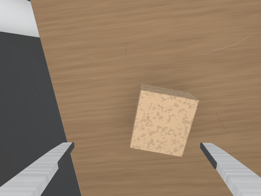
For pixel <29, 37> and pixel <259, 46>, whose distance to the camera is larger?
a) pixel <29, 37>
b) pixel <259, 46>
a)
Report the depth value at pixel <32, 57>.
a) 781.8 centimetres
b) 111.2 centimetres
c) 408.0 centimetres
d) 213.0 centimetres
b)
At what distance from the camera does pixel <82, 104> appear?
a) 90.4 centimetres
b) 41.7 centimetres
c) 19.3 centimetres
c)
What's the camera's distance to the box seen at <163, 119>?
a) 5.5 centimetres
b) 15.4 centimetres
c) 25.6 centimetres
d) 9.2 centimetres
b)
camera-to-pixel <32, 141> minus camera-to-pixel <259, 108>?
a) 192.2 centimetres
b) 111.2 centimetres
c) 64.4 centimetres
b)
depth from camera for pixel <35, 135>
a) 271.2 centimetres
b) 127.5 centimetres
b)
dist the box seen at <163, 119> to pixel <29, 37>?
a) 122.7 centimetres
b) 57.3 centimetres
a)
